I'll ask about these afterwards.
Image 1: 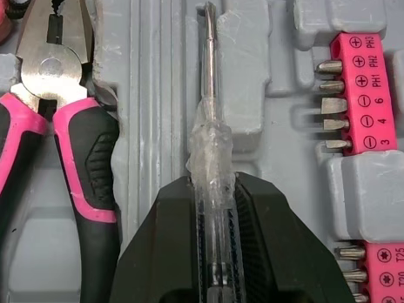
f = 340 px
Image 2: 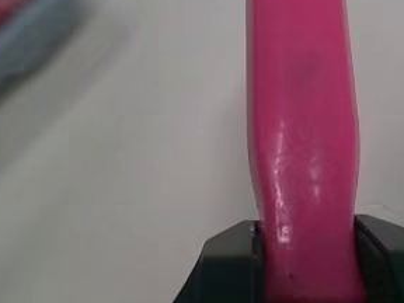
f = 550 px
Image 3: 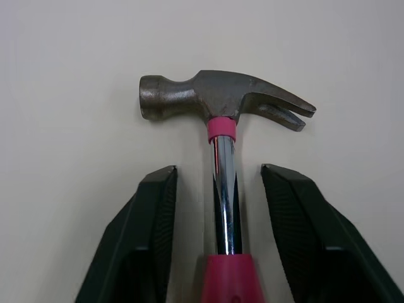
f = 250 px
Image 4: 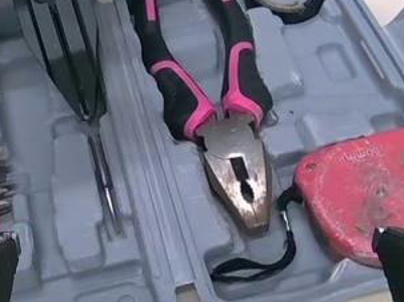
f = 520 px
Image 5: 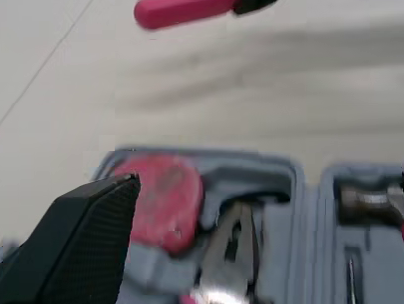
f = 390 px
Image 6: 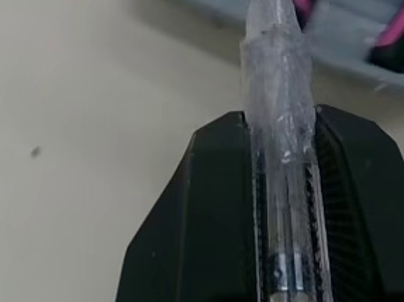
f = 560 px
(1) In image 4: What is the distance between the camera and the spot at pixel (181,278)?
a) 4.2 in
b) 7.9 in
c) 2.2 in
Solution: b
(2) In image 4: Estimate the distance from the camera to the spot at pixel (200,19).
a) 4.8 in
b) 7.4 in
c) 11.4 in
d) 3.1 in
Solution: c
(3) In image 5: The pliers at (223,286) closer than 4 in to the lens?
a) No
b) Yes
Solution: a
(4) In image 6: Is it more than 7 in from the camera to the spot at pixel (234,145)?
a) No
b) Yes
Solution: a
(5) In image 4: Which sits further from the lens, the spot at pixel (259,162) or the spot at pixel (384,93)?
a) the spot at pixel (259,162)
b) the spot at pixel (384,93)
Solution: b
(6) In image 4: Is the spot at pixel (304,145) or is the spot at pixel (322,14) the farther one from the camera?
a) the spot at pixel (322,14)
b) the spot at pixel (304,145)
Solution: a
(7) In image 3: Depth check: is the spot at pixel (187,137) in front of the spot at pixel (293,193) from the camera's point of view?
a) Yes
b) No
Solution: b
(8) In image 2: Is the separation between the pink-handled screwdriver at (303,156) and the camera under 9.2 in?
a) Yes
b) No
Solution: a
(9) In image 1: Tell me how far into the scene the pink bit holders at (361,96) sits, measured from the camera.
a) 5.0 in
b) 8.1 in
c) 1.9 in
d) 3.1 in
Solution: a
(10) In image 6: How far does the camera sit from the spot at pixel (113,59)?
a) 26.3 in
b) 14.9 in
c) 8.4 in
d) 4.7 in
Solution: c
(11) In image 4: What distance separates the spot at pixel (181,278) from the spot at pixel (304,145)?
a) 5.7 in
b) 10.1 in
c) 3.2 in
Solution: c
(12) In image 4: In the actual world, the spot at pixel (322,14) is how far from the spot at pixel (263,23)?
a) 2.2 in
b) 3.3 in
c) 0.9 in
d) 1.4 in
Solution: d
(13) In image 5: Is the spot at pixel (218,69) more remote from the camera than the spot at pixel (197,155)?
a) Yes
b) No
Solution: a
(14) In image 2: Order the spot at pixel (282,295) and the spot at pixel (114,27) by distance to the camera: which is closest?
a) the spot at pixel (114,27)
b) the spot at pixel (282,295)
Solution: b
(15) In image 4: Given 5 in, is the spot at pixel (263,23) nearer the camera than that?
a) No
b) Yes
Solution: a
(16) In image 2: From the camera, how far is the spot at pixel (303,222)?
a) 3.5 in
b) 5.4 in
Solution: a
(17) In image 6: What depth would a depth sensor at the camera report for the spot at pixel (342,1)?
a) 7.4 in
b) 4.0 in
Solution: a
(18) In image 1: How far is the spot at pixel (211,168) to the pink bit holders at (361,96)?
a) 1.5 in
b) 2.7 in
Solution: b
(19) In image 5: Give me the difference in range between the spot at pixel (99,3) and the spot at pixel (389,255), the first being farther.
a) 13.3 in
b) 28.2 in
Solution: a
